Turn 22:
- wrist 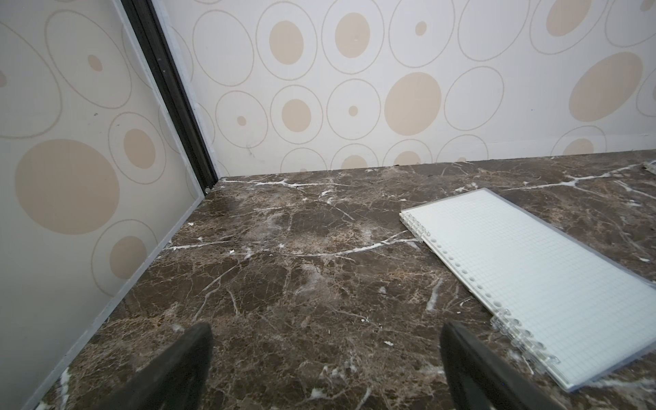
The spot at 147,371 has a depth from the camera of 6.9 cm.
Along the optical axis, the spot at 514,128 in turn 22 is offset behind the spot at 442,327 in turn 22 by 24.9 cm.
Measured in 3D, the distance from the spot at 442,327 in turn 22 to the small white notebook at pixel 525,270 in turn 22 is 11.8 cm.
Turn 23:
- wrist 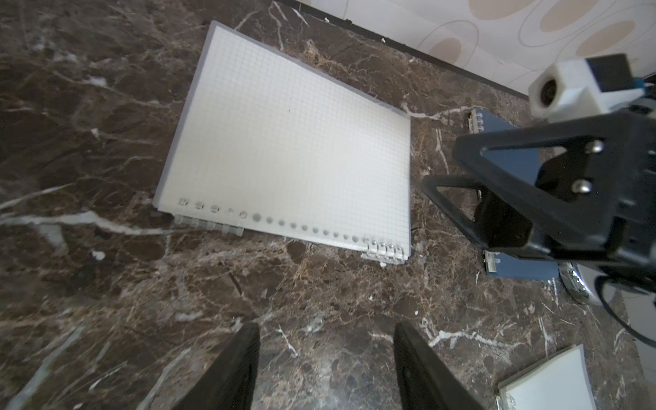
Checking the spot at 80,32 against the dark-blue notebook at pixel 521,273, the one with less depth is the spot at 80,32.
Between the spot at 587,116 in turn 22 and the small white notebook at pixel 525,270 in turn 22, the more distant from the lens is the spot at 587,116 in turn 22.
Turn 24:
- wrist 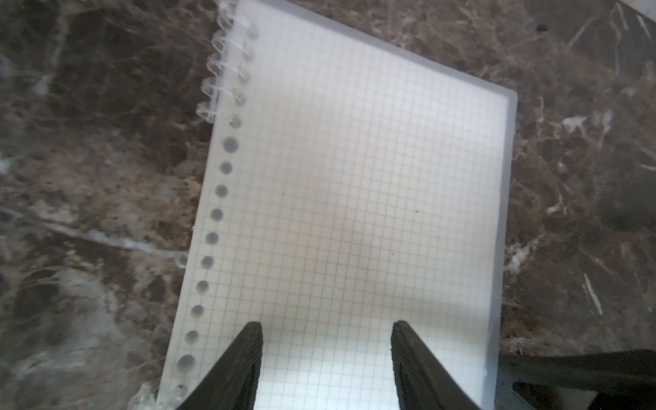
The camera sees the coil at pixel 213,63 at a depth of 10.7 cm.
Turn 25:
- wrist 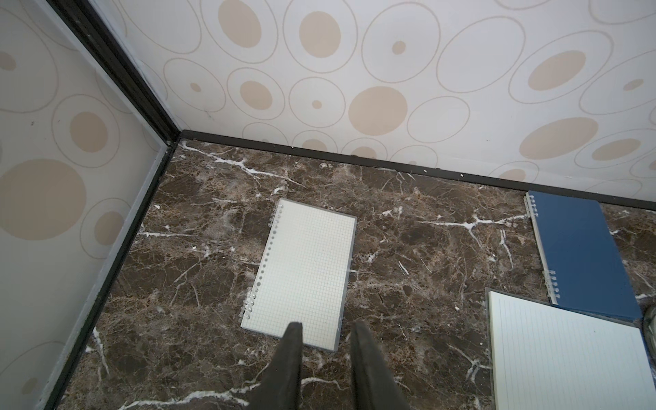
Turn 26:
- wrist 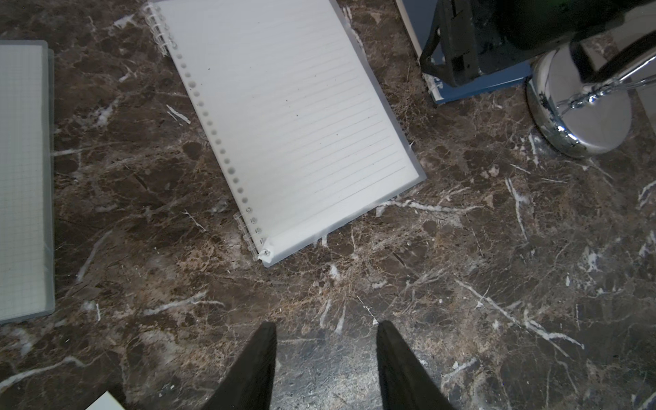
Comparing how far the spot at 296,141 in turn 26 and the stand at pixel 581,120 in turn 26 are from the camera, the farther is the stand at pixel 581,120 in turn 26.
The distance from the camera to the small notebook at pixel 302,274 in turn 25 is 38.8 cm.
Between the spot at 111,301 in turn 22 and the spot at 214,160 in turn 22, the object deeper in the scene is the spot at 214,160 in turn 22.
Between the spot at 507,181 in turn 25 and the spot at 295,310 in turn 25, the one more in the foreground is the spot at 295,310 in turn 25.
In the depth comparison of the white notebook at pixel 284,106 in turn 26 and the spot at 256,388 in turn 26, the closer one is the spot at 256,388 in turn 26.
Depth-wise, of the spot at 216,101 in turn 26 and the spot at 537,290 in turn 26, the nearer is the spot at 216,101 in turn 26.
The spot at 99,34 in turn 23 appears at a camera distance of 15.7 cm.
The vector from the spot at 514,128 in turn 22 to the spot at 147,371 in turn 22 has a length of 60.3 cm.
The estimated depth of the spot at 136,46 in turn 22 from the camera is 36.9 cm.
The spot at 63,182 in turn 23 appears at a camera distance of 13.5 cm.
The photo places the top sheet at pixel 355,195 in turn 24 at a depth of 11.5 cm.
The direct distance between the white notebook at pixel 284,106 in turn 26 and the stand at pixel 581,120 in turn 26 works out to 36.5 cm.
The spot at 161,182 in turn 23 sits 15.5 cm from the camera.
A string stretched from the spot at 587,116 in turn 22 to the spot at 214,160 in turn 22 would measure 75.1 cm.
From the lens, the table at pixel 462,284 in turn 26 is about 24.2 cm away.
